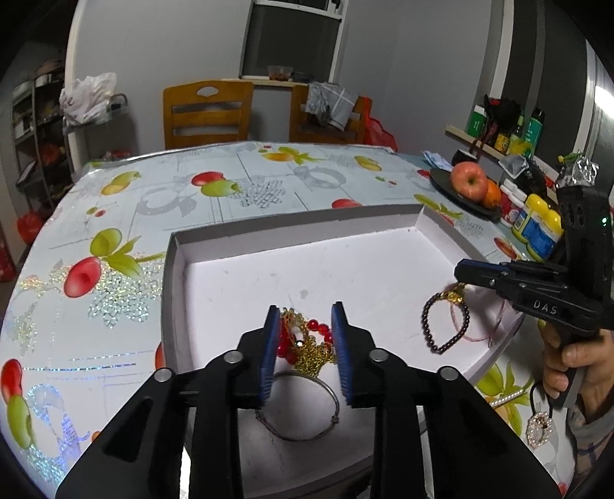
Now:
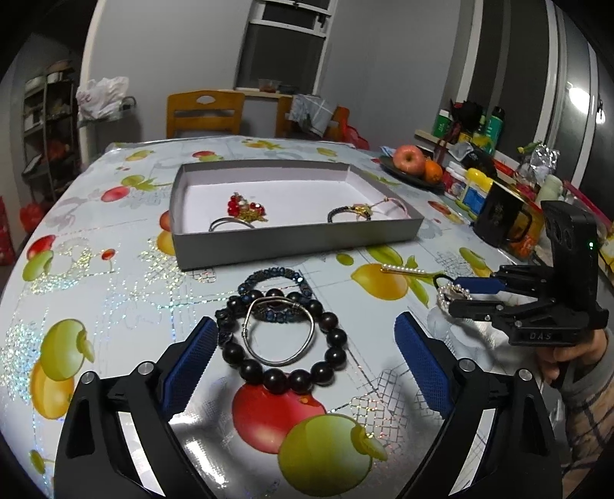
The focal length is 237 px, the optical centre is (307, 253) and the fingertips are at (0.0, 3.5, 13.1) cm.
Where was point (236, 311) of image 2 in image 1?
out of view
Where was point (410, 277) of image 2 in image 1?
[509, 405]
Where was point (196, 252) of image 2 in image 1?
out of view
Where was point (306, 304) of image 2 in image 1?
out of view
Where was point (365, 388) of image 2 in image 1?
out of view
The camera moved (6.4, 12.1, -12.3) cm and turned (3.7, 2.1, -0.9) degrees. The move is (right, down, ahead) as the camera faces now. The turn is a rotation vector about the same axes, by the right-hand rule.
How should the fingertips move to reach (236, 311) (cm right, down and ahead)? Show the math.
Same point in image 1: out of view, so can't triangulate
Estimated depth ≈ 15.9 cm
Right of the camera ≈ -5.0 cm
Down from the camera ≈ 4.0 cm
Offset = (right, down, depth) - fingertips = (-5.0, 4.0, 15.9) - (0.0, 3.5, 13.1) = (-5.0, 0.5, 2.8) cm
Is that point where the fingertips would close? no
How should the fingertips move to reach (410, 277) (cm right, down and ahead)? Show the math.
Same point in image 1: (509, 405)
Lens distortion: too large to triangulate
Estimated depth ≈ 23.8 cm
Right of the camera ≈ 11.0 cm
Down from the camera ≈ 2.6 cm
Offset = (right, down, depth) - fingertips = (11.0, 2.6, 23.8) - (0.0, 3.5, 13.1) = (11.0, -0.9, 10.7) cm
Is that point where the fingertips would close? no
